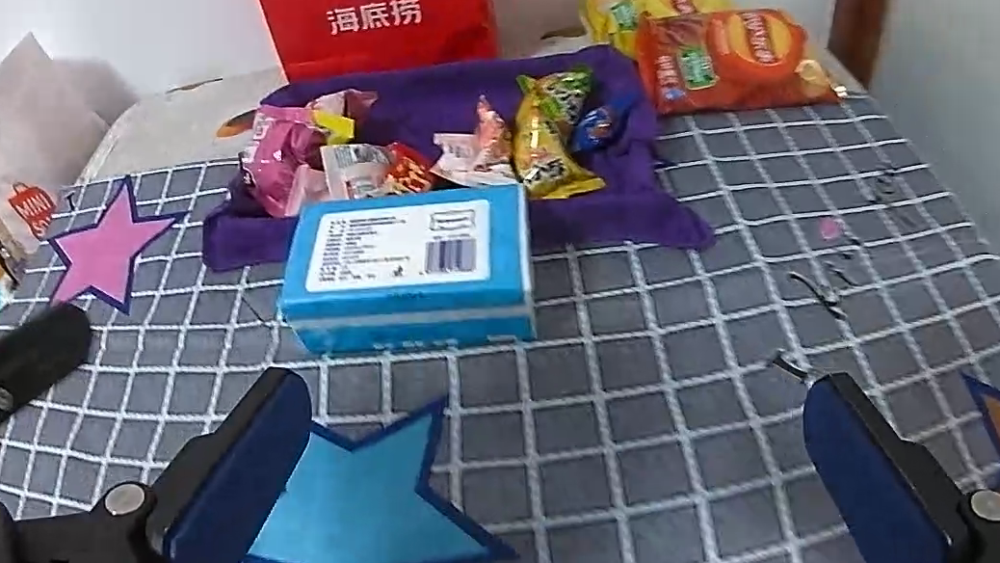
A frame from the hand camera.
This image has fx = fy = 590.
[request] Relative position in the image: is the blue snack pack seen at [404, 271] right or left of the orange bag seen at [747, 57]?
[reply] left
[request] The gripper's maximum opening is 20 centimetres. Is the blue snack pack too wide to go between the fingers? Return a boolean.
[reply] false
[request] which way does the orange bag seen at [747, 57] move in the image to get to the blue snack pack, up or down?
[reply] down
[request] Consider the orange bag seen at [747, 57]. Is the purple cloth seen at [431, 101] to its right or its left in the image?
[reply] left
